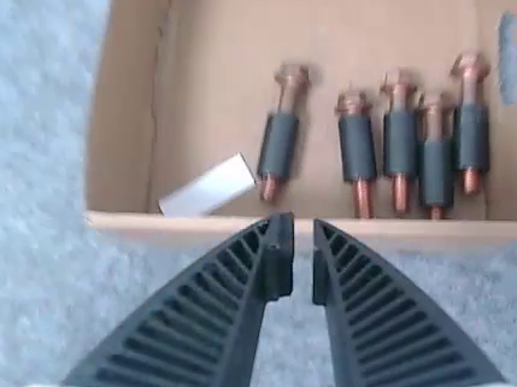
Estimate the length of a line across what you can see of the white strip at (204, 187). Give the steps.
Physical size: about 1.9 cm
Endpoints: (198, 177), (216, 207)
Size in pixels = sqrt((216 - 198)^2 + (207 - 177)^2) = 35 px
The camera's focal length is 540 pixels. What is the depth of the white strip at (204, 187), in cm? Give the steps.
Distance from the camera = focal length * physical size / size in pixels = 540 * 1.9 / 35 = 29.3 cm
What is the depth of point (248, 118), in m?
0.30
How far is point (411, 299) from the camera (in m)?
0.10
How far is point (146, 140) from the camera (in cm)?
29.1
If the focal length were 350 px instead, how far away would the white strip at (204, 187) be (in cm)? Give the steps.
Distance from the camera = focal length * physical size / size in pixels = 350 * 1.9 / 35 = 19.0 cm
